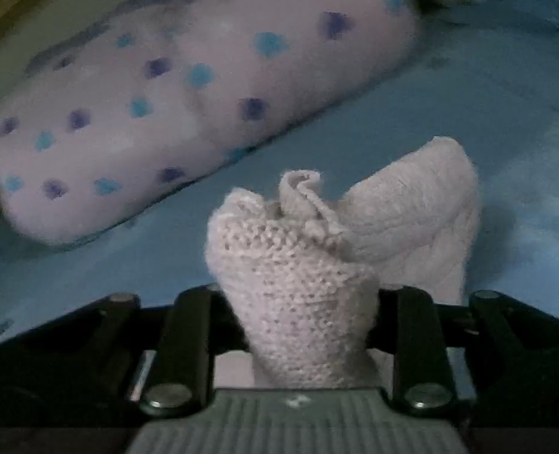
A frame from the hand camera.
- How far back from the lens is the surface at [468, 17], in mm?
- Close to 685 mm.
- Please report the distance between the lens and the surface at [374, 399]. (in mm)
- Close to 61 mm.
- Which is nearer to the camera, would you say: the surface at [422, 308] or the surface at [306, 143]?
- That's the surface at [422, 308].
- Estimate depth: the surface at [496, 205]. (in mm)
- 315 mm, roughly.
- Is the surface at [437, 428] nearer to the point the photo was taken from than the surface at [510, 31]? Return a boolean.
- true
